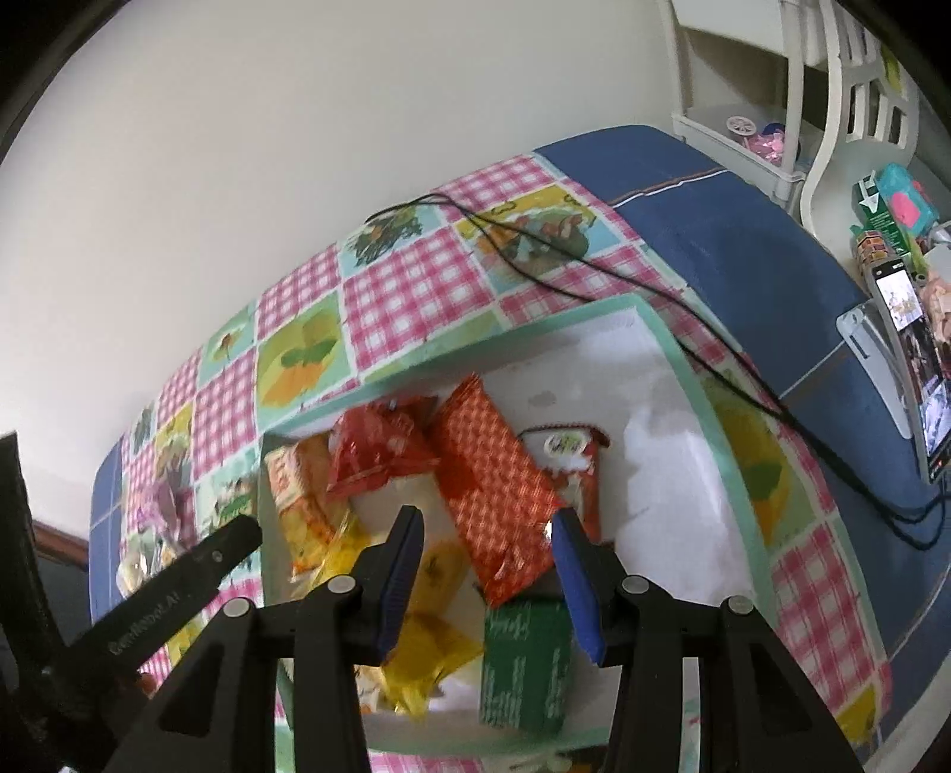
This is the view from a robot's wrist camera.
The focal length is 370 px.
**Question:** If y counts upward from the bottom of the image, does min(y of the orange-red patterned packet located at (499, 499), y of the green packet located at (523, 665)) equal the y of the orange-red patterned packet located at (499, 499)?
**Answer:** No

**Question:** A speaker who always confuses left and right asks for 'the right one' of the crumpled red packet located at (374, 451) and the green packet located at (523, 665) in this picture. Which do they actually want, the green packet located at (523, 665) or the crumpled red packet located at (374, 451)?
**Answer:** The crumpled red packet

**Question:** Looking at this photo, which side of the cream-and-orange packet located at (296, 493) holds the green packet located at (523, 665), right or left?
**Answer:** Right

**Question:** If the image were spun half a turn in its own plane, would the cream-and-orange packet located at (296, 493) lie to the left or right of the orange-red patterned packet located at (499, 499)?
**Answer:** Right

